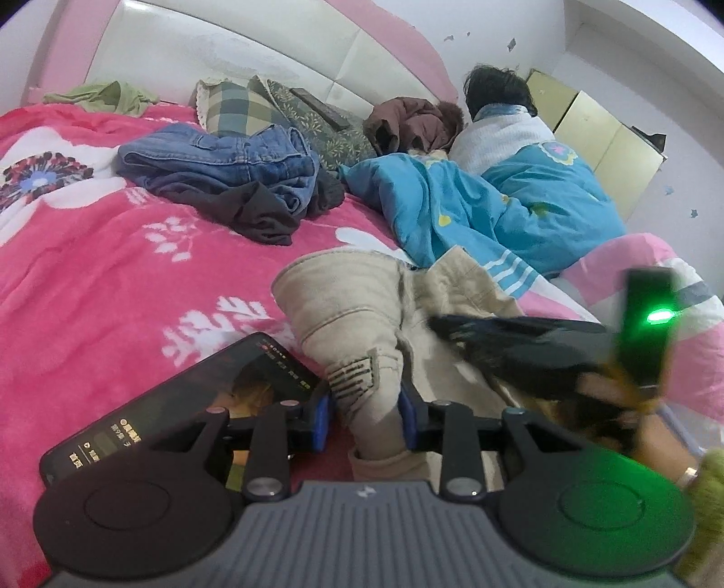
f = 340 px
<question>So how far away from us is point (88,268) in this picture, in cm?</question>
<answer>16.6 cm</answer>
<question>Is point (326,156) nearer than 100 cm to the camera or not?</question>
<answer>Yes</answer>
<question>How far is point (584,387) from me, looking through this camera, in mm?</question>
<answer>190 mm</answer>
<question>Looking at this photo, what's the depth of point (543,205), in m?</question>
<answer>0.654 m</answer>
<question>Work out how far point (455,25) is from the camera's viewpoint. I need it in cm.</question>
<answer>101.1 cm</answer>
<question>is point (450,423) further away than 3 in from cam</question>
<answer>Yes</answer>
